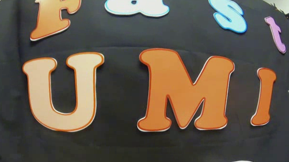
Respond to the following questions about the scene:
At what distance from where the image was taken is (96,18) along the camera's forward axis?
48.4cm

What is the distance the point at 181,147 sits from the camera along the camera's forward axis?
0.494 metres

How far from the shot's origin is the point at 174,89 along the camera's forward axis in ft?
1.606

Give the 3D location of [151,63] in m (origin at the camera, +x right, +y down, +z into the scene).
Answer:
(0.023, -0.064, 0.485)

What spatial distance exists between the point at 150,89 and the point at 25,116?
46.6cm

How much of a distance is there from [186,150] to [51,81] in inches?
21.92

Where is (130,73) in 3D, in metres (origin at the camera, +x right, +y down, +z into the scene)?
(-0.044, -0.029, 0.476)

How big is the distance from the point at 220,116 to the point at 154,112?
0.838 ft

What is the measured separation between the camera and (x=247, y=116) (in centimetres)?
52.8

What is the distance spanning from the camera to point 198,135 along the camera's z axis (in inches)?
19.77

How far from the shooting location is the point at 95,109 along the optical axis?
17.94 inches

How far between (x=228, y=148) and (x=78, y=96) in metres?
0.628

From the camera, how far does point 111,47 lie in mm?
477

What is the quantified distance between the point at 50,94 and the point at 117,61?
0.254 metres

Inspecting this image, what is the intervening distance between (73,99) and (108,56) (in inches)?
7.59

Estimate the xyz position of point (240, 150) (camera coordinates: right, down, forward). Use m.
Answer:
(0.452, 0.316, 0.525)

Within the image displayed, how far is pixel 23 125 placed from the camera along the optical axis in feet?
1.367

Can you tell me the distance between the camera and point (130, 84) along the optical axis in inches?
18.65
